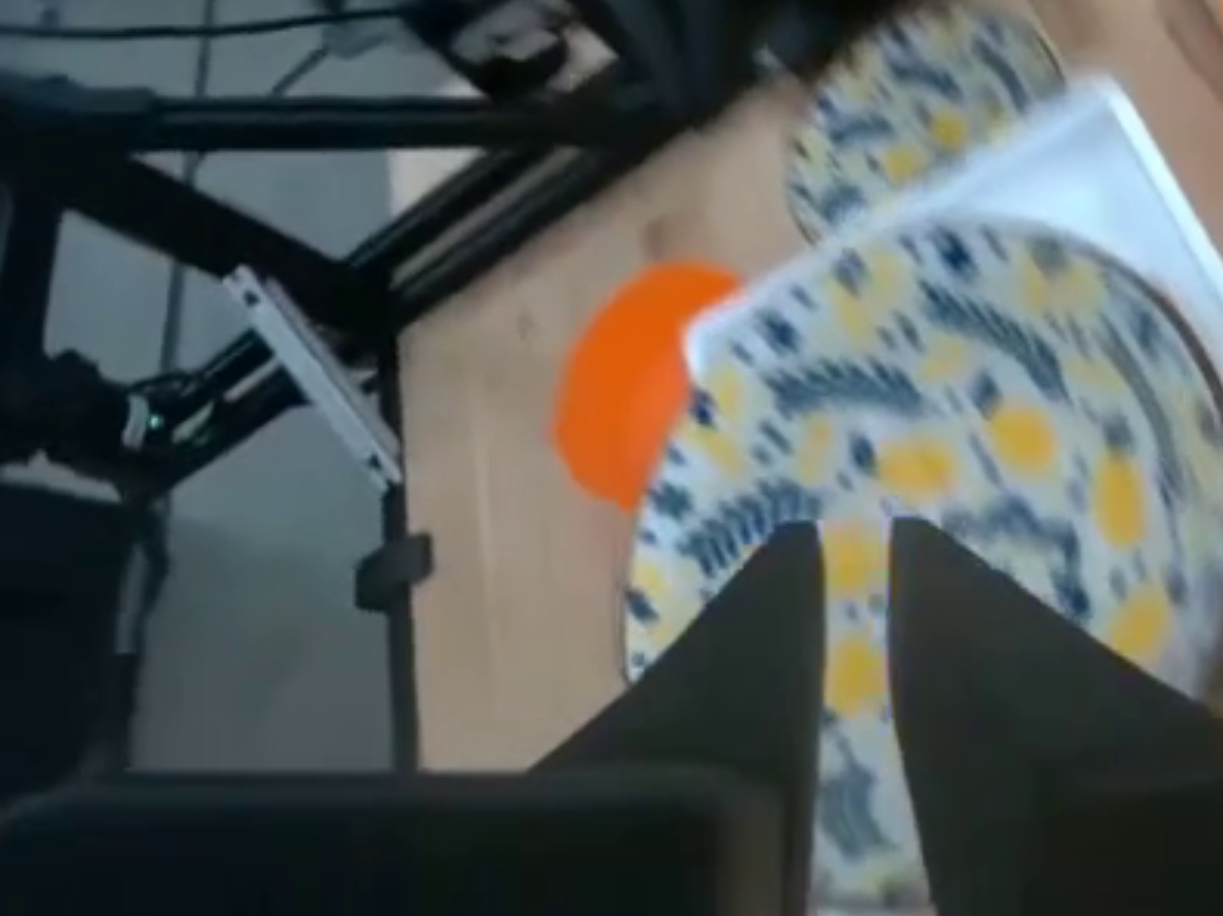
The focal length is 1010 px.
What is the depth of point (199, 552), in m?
2.258
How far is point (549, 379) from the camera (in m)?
0.556
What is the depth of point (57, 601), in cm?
216.3
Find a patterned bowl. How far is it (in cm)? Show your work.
Pixel: (948, 72)
Opposite edges: (787, 174), (1027, 25)
Apparent size = √((1027 − 787)² + (174 − 25)²) = 282 px
True size ≈ 11.6 cm
Depth = focal length × true size ÷ apparent size = 1010 × 11.6 ÷ 282 = 41.5 cm
